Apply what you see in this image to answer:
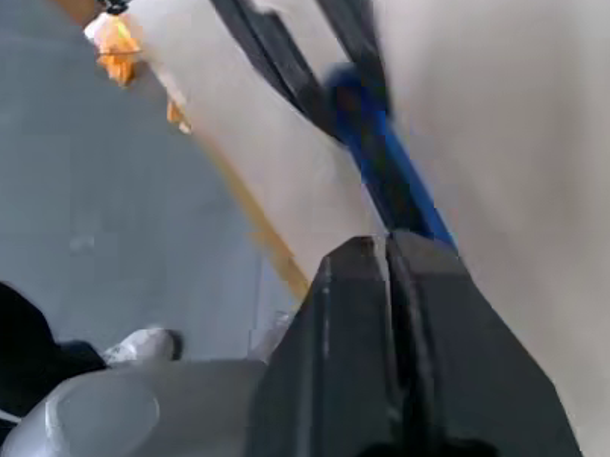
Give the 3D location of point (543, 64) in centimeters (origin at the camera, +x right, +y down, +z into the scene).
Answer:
(7.9, -5.5, 19.1)

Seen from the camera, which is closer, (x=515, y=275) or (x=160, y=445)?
(x=515, y=275)

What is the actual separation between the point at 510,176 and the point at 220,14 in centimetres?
9.9

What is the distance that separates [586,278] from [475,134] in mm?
60

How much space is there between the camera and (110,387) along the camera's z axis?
368mm

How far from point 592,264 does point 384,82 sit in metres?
0.08

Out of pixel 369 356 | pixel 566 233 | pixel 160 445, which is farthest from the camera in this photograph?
pixel 160 445

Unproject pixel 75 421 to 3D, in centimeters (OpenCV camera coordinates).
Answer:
(-12.8, 10.8, 34.9)

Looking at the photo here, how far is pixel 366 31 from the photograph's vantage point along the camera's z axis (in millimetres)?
168

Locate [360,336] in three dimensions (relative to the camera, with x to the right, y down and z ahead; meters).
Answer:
(0.006, 0.012, 0.065)

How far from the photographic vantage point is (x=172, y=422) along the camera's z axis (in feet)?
1.21

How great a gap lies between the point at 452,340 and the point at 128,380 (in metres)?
0.34

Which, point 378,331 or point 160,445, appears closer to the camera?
point 378,331

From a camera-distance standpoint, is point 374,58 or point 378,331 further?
point 374,58

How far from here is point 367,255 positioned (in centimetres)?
8.1

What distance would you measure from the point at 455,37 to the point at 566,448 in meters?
0.18

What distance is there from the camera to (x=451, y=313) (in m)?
0.07

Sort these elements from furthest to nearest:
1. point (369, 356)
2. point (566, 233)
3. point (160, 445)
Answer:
point (160, 445) → point (566, 233) → point (369, 356)

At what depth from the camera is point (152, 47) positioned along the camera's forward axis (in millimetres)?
296

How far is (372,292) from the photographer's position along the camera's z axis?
7.2 cm

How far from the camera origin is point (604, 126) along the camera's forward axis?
17.2 centimetres

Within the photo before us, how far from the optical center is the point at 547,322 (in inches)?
6.25
